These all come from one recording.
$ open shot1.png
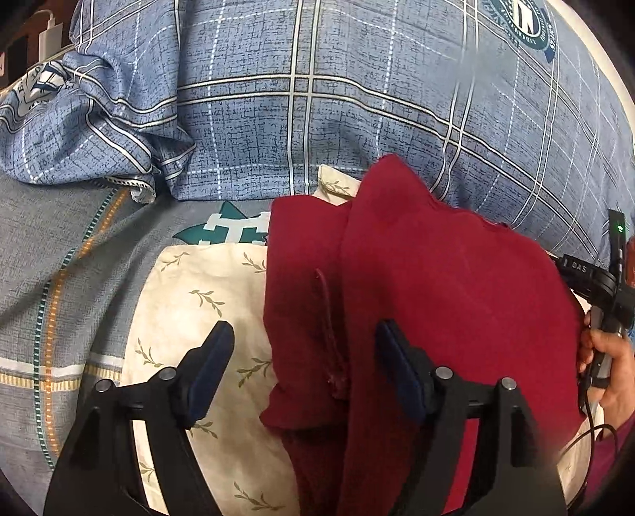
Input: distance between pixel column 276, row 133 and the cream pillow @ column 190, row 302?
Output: The vector from pixel column 276, row 133 to the cream pillow @ column 190, row 302 has a length of 15.1cm.
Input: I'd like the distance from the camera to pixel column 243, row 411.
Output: In this image, the depth of pixel column 243, row 411 is roughly 10.5cm.
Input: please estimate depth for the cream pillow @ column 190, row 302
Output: By my estimate, the cream pillow @ column 190, row 302 is 14.1cm from the camera.
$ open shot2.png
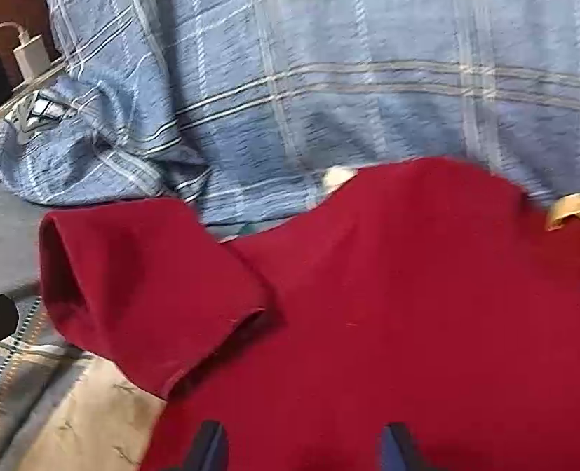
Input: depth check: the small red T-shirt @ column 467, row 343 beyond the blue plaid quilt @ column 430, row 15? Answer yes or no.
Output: no
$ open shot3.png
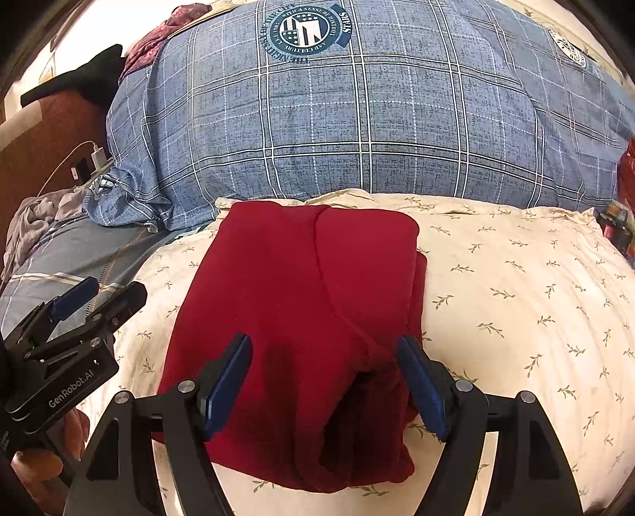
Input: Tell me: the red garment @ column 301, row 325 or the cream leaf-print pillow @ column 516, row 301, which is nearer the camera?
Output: In the comparison between the red garment @ column 301, row 325 and the cream leaf-print pillow @ column 516, row 301, the closer to the camera is the red garment.
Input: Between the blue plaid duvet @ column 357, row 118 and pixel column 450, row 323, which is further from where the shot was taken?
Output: In terms of distance to the camera, between pixel column 450, row 323 and the blue plaid duvet @ column 357, row 118 the larger belongs to the blue plaid duvet @ column 357, row 118.
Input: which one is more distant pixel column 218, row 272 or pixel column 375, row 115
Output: Of the pair pixel column 218, row 272 and pixel column 375, row 115, the one farther out is pixel column 375, row 115.
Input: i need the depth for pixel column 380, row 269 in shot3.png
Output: The depth of pixel column 380, row 269 in shot3.png is 16.1cm.
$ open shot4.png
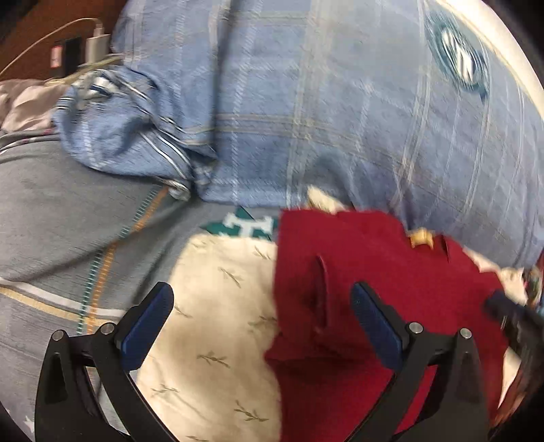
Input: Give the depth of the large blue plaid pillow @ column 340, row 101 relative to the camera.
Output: Along the camera's viewing axis, the large blue plaid pillow @ column 340, row 101 is 19.9cm out.
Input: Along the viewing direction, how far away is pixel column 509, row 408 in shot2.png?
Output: Pixel column 509, row 408 in shot2.png appears at a camera distance of 13.0cm.
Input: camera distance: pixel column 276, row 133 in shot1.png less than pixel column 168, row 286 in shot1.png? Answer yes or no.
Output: no
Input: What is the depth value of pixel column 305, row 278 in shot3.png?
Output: The camera sees pixel column 305, row 278 in shot3.png at a depth of 17.1cm.
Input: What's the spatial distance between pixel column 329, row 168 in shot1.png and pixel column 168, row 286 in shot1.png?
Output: The segment joining pixel column 329, row 168 in shot1.png and pixel column 168, row 286 in shot1.png has a length of 16.2cm.
